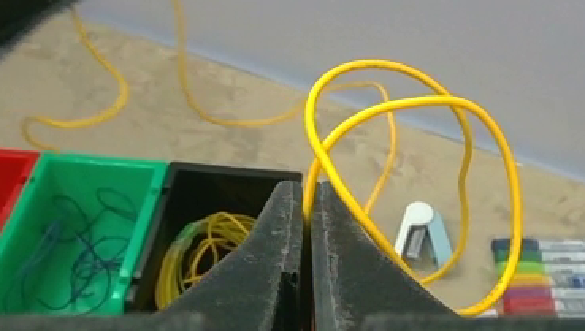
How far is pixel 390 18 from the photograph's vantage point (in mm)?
668

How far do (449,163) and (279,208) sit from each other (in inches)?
24.01

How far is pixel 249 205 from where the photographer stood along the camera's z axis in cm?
63.5

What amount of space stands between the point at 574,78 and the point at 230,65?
39.5 centimetres

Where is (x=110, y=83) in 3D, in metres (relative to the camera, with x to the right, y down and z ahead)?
(-0.214, -0.098, 0.814)

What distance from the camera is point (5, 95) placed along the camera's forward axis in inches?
31.78

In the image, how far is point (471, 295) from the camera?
24.01 inches

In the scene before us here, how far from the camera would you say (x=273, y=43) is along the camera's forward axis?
77.4 centimetres

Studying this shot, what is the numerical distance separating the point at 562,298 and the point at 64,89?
581 millimetres

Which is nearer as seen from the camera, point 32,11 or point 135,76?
point 32,11

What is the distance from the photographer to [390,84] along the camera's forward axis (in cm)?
73.4

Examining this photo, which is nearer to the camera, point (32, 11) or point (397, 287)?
point (397, 287)

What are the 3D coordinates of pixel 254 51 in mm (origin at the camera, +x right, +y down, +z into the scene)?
(-44, -133, 799)

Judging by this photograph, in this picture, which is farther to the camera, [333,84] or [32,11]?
[333,84]

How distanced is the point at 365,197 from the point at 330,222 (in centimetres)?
57.6

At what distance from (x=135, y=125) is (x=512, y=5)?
0.418 meters

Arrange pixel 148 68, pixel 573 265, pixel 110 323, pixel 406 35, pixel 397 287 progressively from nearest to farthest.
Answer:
pixel 110 323 < pixel 397 287 < pixel 573 265 < pixel 406 35 < pixel 148 68

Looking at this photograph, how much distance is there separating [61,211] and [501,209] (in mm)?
421

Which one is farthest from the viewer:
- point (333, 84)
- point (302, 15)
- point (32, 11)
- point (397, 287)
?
point (333, 84)

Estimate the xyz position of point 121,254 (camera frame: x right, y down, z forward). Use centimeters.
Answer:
(-15.9, 8.2, 65.1)

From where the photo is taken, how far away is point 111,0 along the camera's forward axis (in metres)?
0.861

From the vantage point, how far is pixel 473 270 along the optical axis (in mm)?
626

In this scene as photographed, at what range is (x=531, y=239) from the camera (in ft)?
2.071
